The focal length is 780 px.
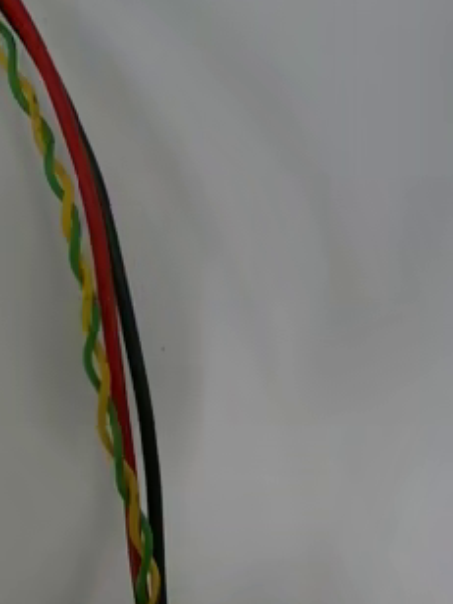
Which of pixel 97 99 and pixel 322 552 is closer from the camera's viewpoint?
pixel 97 99

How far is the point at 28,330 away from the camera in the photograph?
11.9 cm

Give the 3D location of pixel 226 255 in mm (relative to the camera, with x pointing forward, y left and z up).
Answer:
(114, 0, 7)

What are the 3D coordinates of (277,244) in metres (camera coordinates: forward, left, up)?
(0.114, -0.007, 0.008)

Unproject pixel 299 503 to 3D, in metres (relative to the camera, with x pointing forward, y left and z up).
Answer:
(0.129, -0.012, -0.033)

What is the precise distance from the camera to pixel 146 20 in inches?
4.06

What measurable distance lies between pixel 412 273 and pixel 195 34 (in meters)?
0.046

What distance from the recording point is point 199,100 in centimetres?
10.7

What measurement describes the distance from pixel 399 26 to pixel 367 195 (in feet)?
0.074

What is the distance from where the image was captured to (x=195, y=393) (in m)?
0.122

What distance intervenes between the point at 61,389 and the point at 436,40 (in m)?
0.075

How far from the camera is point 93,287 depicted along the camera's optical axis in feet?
0.381

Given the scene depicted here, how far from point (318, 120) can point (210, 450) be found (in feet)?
0.178

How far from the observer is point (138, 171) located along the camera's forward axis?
11.0 centimetres

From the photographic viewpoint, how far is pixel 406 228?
11.3 cm

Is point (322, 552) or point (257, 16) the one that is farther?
point (322, 552)

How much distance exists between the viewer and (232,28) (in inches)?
4.08

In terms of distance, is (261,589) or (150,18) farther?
(261,589)

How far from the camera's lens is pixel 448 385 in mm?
121

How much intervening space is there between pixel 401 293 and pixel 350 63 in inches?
1.33
